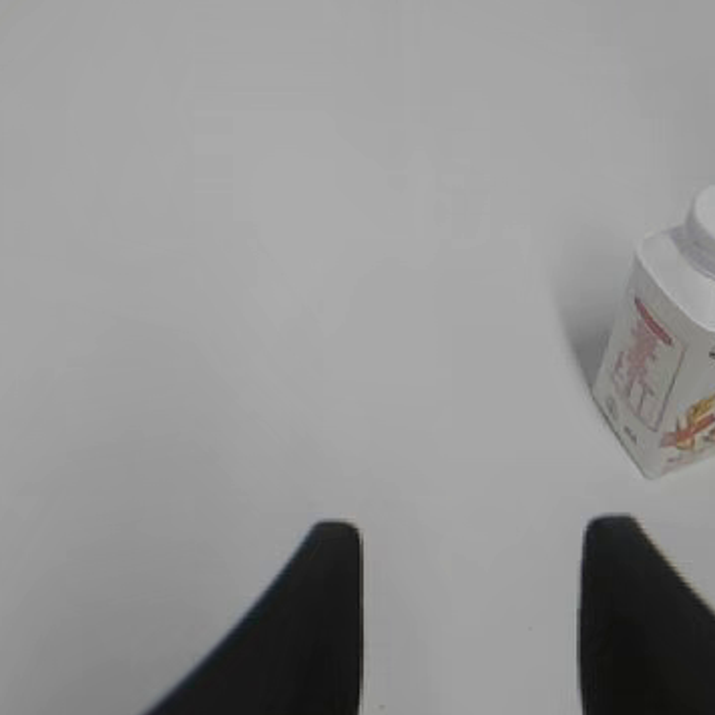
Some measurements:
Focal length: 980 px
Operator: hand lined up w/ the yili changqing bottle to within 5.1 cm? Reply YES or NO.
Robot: NO
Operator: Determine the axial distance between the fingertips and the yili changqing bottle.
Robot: 23.8 cm
